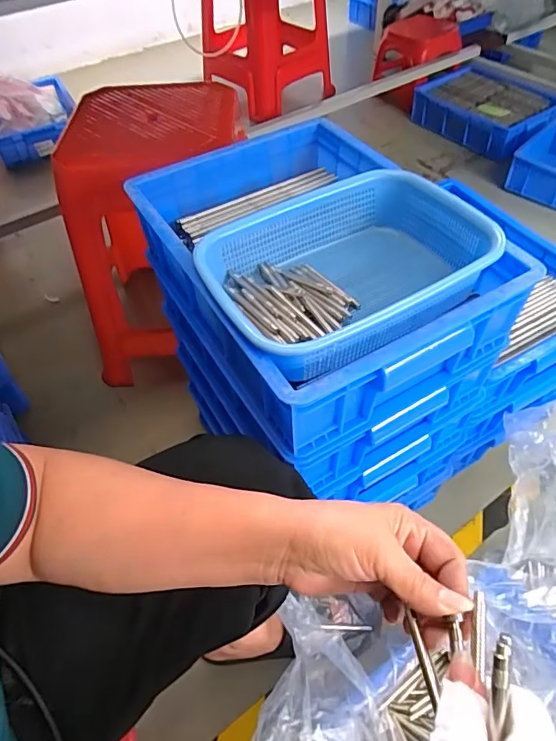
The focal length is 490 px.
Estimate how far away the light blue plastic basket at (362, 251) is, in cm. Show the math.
Edge pixels: (232, 324), (470, 205)
Physical span ≈ 28.5 cm
Span in the image = √((470 - 232)² + (324 - 205)²) = 266 px
Distance from the camera = focal length · physical span / span in the image = 490 · 28.5 / 266 = 52.5 cm
